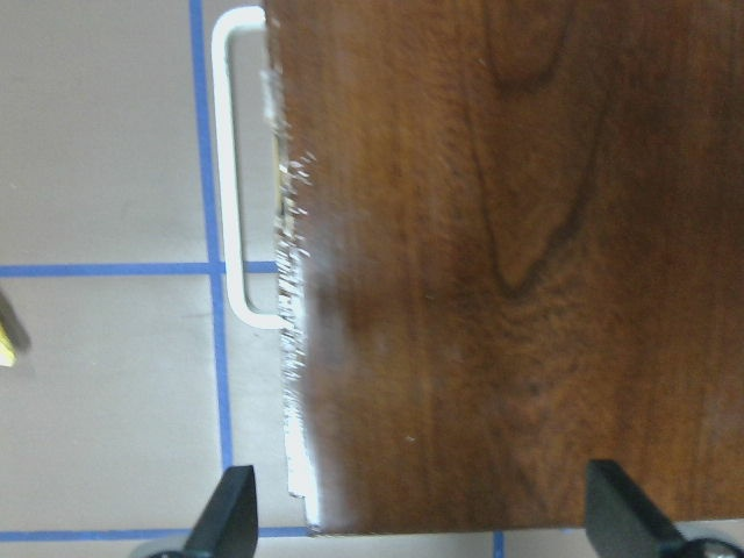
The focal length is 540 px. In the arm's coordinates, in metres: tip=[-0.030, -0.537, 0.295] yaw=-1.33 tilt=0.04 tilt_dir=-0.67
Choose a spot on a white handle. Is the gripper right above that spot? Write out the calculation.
White handle: pixel (241, 18)
Spot straight below the gripper: (397, 387)
Error right in the picture ~ -0.074 m
Error up in the picture ~ 0.183 m
Picture right, in the arm's axes = (cos(yaw), sin(yaw)) = (cos(-1.33), sin(-1.33)) = (0.238, -0.971)
Picture up, in the arm's axes = (-sin(yaw), cos(yaw)) = (0.971, 0.238)
Move = error right * picture right + error up * picture up = -0.074 * (0.238, -0.971) + 0.183 * (0.971, 0.238) = (0.160, 0.115) m
Goal = tip + move = (-0.030, -0.537) + (0.160, 0.115) = (0.130, -0.422) m
Distance to move = sqrt(0.160**2 + 0.115**2) = 0.197 m
Lined up (within 0.02 m)? 0.197 >= 0.02, so no
